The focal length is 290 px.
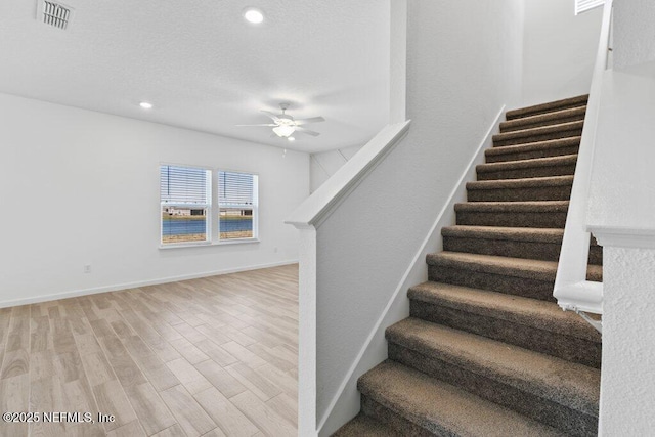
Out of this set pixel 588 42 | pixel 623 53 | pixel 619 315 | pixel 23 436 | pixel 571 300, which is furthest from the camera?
pixel 588 42

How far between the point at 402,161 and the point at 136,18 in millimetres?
2451

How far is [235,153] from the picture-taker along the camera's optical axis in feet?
19.6

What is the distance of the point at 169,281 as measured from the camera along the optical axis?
16.6 feet

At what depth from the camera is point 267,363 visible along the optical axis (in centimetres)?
233

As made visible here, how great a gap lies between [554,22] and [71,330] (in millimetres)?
6968

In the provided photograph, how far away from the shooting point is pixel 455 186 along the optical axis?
7.35ft

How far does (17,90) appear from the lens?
143 inches

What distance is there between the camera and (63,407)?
5.91 ft

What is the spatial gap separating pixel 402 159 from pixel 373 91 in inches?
93.4

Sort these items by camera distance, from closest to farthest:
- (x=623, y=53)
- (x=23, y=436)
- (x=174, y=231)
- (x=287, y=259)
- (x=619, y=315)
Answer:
(x=619, y=315), (x=623, y=53), (x=23, y=436), (x=174, y=231), (x=287, y=259)

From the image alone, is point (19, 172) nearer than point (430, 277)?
No

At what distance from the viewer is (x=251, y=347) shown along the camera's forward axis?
2.60 m

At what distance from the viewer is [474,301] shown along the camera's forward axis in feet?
4.83

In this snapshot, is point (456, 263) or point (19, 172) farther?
point (19, 172)

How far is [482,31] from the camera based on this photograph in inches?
102

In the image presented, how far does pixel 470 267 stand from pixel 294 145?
553 cm

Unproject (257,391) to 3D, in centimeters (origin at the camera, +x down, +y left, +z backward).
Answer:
(118, 48, -196)

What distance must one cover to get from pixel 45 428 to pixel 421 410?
6.85 feet

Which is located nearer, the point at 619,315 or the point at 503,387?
the point at 619,315

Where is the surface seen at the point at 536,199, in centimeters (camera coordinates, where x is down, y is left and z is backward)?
(-14, -148, -203)

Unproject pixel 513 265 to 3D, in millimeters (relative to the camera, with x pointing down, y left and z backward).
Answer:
(254, -1001, -1549)

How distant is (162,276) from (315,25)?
15.2 ft
